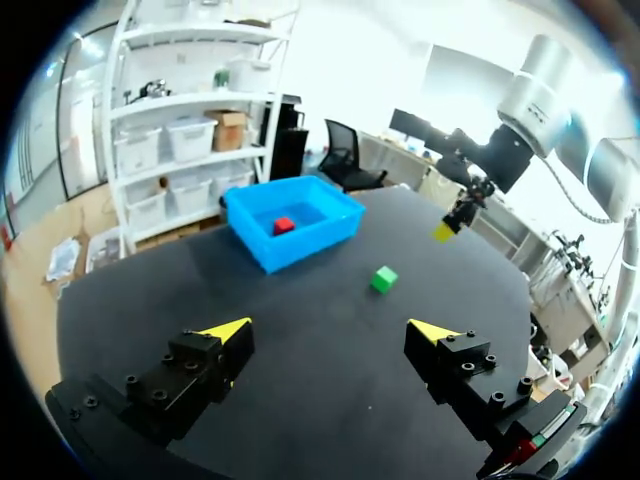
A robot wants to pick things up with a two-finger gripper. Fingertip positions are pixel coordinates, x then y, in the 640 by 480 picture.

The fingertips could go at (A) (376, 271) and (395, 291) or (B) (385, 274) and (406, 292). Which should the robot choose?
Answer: A

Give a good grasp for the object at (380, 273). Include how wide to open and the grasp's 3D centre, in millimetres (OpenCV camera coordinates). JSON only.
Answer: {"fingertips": [[371, 273], [393, 291]], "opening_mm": 52, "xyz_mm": [94, 67, 360]}

